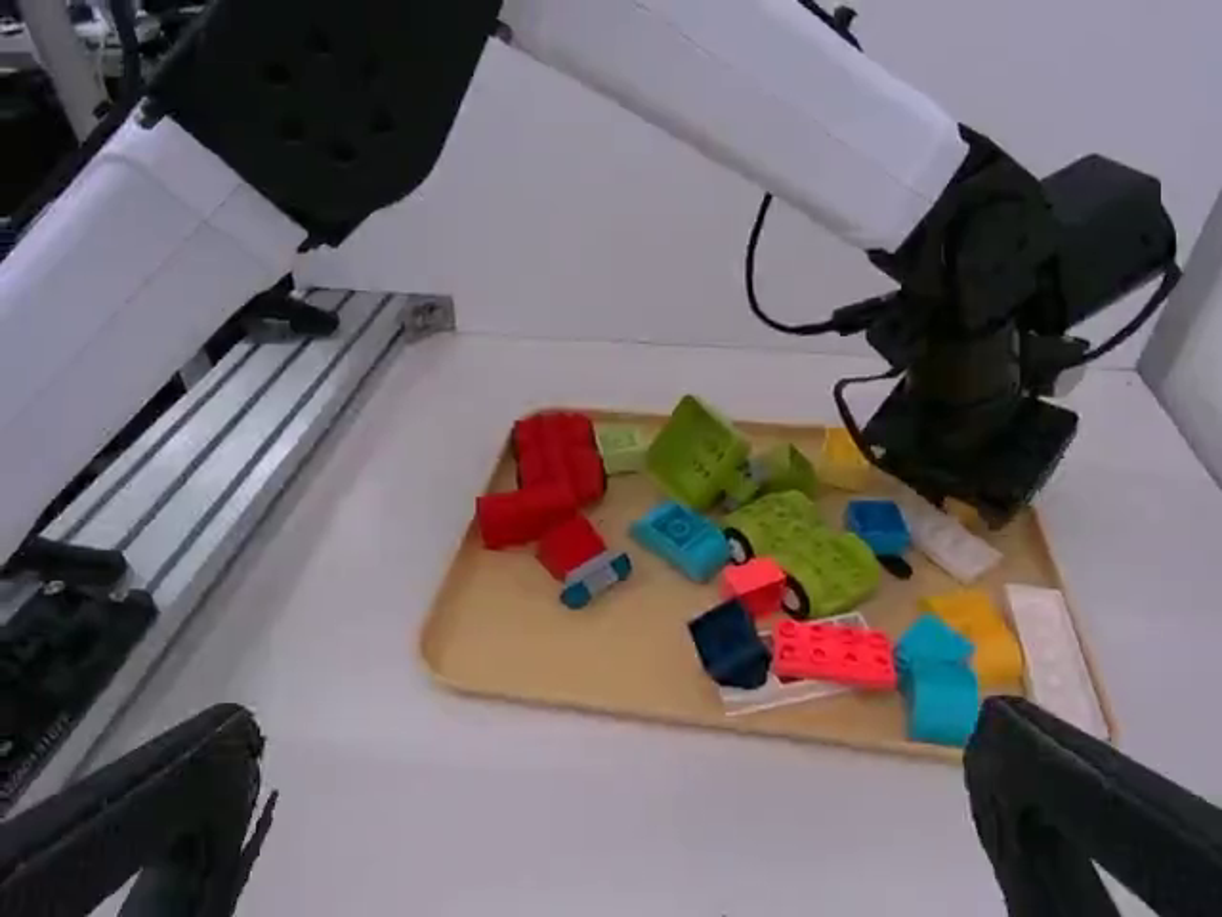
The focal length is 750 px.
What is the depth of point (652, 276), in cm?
67.4
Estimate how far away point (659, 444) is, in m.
0.537
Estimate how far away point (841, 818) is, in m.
0.362
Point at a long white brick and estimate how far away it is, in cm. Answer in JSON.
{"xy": [1058, 660], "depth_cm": 41.0}
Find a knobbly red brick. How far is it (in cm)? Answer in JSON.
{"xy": [831, 652], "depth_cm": 40.2}
